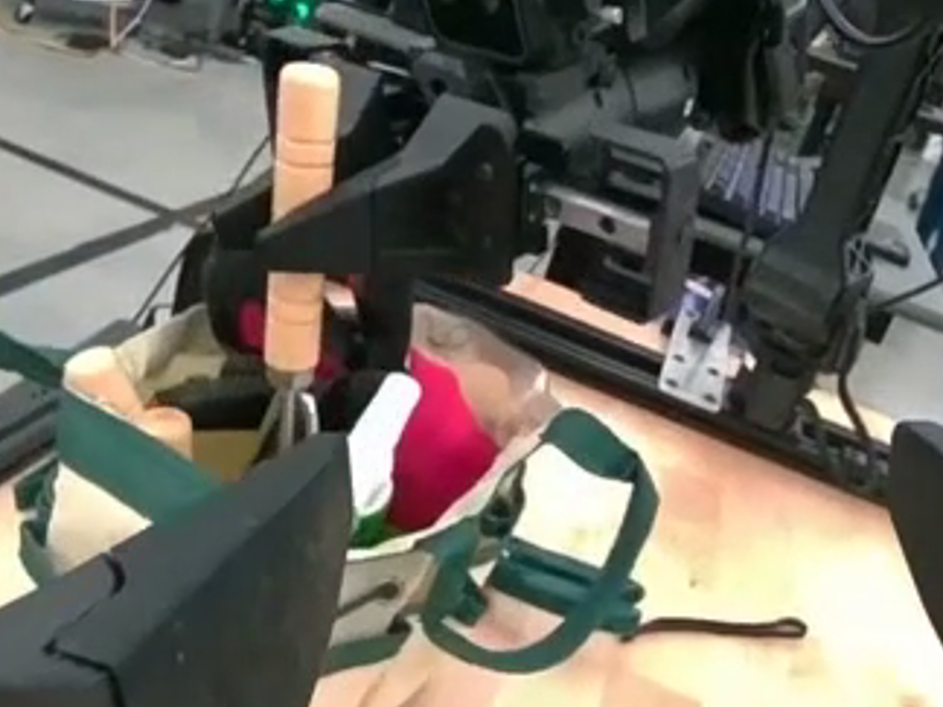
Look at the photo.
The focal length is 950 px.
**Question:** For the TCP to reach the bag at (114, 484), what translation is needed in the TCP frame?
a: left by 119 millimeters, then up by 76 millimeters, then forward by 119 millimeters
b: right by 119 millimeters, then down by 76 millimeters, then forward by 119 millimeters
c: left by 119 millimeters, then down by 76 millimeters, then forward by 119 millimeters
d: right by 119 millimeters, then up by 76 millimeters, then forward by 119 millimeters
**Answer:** c

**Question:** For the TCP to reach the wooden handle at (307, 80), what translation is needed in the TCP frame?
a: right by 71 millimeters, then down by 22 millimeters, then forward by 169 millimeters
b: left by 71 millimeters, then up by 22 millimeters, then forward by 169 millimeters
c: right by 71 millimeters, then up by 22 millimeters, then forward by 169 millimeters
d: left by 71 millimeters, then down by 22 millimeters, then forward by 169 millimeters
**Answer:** b

